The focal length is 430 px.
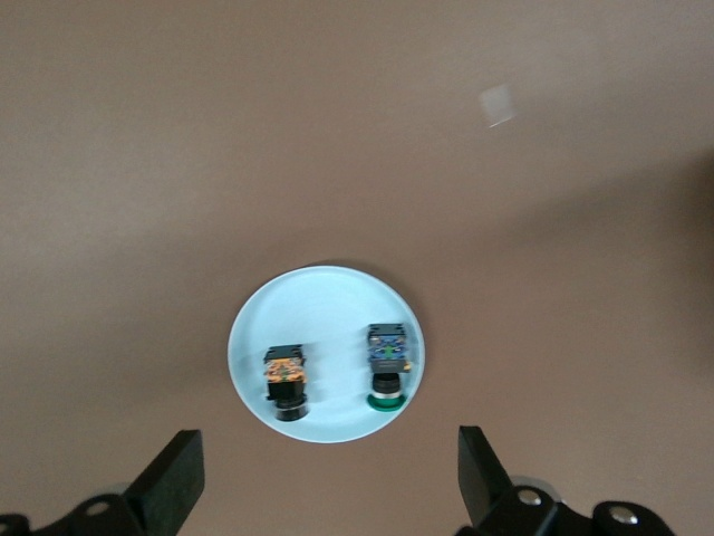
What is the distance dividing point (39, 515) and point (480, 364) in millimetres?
502

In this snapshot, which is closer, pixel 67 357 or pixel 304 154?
pixel 304 154

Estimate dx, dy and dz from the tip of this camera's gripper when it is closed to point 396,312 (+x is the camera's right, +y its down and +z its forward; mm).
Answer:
(45, -25, 250)

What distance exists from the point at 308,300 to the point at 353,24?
0.794 feet

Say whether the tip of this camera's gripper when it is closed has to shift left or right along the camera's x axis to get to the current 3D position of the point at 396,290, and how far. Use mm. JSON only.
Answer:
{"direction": "right", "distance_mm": 45}

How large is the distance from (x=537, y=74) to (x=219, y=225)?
30.7 centimetres

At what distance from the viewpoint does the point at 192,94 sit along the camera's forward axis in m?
0.363

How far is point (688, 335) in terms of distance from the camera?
1.418 ft

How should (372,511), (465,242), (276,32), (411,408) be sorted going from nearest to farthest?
(276,32)
(465,242)
(411,408)
(372,511)

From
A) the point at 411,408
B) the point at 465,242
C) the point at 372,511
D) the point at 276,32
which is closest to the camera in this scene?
the point at 276,32

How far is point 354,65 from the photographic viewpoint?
360 mm

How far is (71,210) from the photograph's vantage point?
38.6 cm

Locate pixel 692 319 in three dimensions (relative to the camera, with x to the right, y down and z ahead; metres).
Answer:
(0.331, 0.047, 0.428)

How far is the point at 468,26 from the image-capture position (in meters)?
0.355

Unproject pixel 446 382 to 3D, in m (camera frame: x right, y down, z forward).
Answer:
(0.088, 0.111, 0.440)

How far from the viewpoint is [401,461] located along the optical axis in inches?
18.25

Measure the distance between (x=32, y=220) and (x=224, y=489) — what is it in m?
0.330

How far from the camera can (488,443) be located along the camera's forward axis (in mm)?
136

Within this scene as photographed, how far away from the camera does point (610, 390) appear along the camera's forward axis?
44.6 cm

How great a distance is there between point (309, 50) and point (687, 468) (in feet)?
1.902

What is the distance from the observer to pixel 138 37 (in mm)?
351

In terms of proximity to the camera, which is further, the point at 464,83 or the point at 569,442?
the point at 569,442

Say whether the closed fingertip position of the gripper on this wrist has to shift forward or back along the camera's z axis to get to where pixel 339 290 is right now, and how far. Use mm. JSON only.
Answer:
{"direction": "forward", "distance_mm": 245}

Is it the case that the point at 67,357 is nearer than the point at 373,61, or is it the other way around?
the point at 373,61

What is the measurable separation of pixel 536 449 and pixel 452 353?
0.493 ft

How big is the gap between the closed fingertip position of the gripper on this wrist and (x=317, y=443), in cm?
31.6

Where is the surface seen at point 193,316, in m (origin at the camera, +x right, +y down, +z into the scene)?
(-0.161, 0.042, 0.415)
